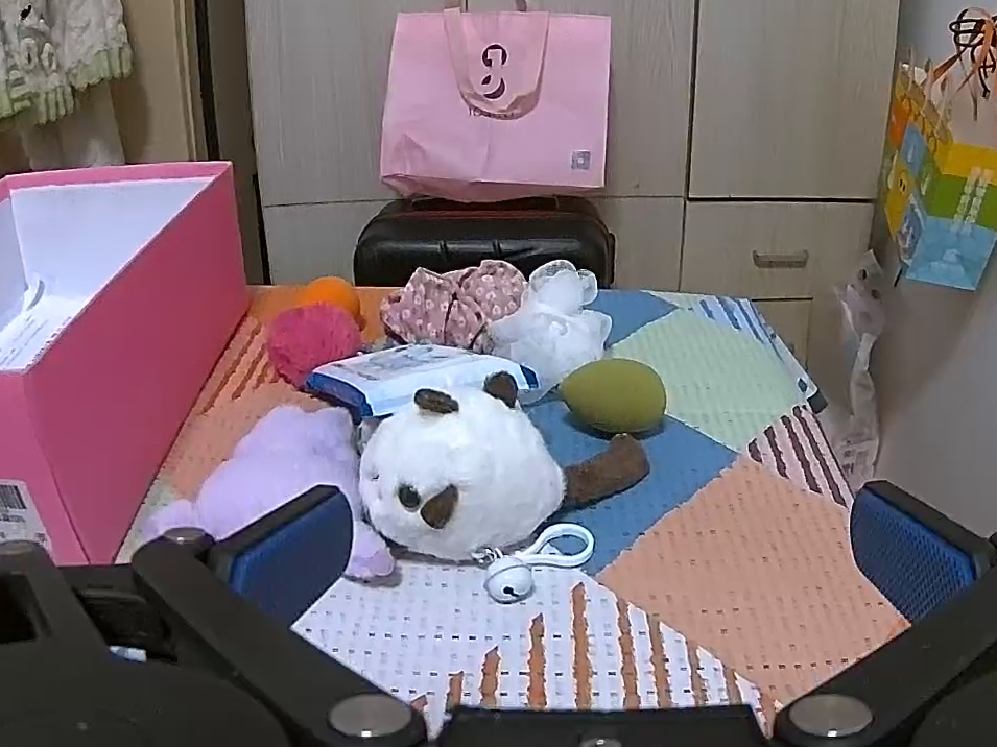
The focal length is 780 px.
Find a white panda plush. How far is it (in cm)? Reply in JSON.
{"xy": [455, 470], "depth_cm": 30.0}
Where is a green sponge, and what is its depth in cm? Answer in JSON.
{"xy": [614, 395], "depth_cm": 39.8}
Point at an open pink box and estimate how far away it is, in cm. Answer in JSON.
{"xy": [79, 386], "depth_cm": 28.5}
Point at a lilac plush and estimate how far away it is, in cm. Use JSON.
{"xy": [288, 459], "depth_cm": 33.1}
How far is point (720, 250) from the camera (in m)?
1.333
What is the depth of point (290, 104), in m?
1.138
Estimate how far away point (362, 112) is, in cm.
115.7
